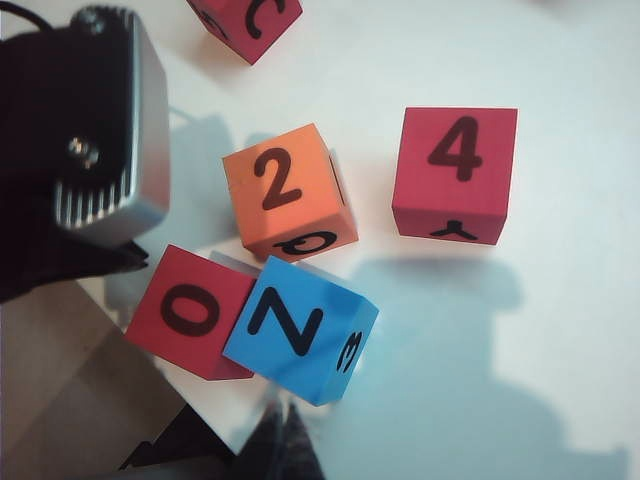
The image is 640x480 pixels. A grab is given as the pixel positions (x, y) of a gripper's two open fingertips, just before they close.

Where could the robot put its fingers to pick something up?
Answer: [[382, 178], [529, 189]]

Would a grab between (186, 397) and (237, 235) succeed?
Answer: Yes

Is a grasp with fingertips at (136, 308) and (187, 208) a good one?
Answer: No

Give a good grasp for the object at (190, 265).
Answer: [[215, 393], [325, 264]]

